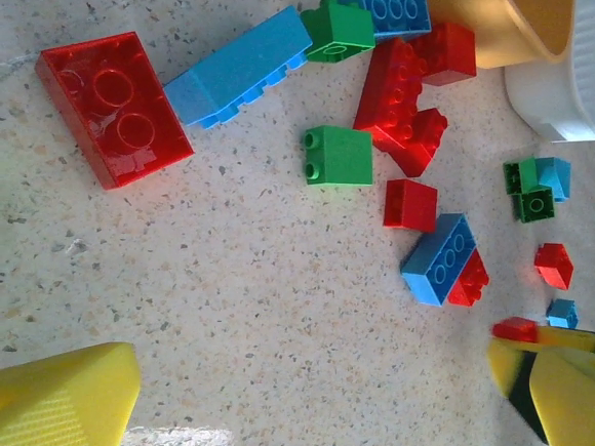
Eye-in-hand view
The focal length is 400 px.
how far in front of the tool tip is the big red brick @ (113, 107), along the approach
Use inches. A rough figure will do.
3 inches

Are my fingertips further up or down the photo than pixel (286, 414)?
up

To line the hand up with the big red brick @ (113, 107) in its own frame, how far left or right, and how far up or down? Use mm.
78 millimeters left, 45 millimeters up

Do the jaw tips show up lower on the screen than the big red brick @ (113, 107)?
yes

